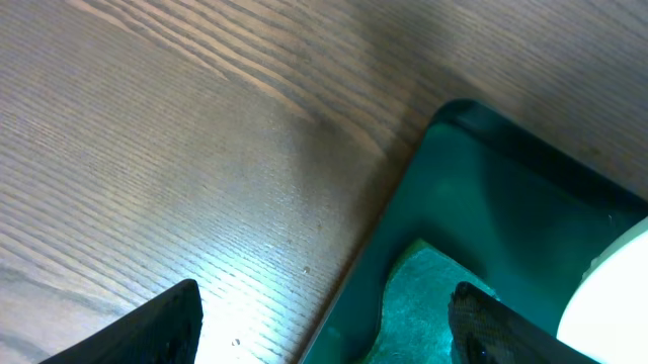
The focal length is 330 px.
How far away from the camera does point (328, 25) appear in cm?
25.9

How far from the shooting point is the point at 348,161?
9.96 inches

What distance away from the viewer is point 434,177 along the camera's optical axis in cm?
25.3

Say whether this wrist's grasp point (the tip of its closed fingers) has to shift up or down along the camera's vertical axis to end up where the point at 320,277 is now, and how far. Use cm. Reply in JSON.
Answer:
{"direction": "down", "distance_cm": 3.7}

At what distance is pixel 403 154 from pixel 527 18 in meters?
0.157

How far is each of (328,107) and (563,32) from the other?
20.8cm

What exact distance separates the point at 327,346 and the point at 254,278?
7.3cm

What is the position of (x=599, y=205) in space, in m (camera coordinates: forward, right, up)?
(0.258, 0.217, -0.018)

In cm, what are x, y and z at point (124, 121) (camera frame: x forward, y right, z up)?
(24.3, -15.1, 4.6)

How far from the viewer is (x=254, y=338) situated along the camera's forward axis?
9.46 inches

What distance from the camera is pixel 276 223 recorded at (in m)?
0.246

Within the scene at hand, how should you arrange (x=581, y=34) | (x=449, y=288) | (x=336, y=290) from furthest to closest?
1. (x=581, y=34)
2. (x=336, y=290)
3. (x=449, y=288)

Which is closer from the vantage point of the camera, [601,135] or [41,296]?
[41,296]

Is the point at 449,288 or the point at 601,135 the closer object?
the point at 449,288

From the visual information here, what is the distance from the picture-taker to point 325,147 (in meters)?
0.252

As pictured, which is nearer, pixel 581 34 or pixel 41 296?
pixel 41 296

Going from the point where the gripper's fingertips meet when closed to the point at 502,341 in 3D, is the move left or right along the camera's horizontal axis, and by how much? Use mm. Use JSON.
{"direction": "right", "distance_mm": 38}

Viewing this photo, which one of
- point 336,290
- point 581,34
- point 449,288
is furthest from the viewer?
point 581,34

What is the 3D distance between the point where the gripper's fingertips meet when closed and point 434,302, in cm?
15.5

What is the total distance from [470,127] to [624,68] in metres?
0.149

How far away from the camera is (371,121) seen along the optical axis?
0.840 feet

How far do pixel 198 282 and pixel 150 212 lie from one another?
6.3cm

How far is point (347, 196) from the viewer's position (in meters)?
0.251

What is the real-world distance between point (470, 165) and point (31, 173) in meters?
0.327

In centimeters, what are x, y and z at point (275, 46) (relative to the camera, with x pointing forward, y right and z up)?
(25.5, -3.9, 10.7)

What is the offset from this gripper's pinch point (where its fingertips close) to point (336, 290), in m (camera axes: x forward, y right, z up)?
(0.151, 0.009, -0.047)

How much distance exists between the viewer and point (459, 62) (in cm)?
26.4
